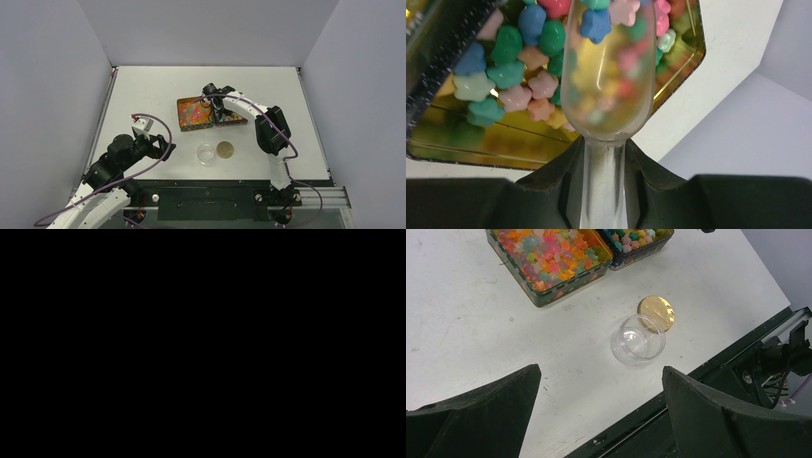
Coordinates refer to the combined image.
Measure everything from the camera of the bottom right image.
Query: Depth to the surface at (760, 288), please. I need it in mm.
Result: 599 mm
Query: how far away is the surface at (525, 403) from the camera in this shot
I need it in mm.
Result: 122 mm
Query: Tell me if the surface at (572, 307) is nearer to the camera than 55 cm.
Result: Yes
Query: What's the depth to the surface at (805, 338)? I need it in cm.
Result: 41 cm
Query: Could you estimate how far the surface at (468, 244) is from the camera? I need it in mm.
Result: 362 mm
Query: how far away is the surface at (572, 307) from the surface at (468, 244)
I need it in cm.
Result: 21 cm
